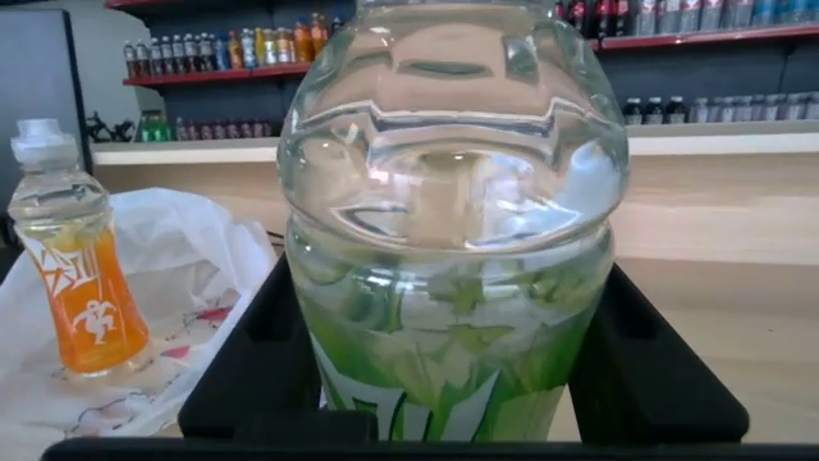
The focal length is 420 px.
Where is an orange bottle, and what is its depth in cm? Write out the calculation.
Location: (100, 327)
Opposite edges: (29, 121), (117, 369)
Size in the image = √((117 − 29)² + (369 − 121)²) = 263 px
Physical size ≈ 23.2 cm
Distance from the camera = focal length × physical size ÷ size in the image = 420 × 23.2 ÷ 263 = 37.0 cm
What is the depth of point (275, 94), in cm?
224.1
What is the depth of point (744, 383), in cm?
36.2
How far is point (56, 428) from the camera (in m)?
0.328
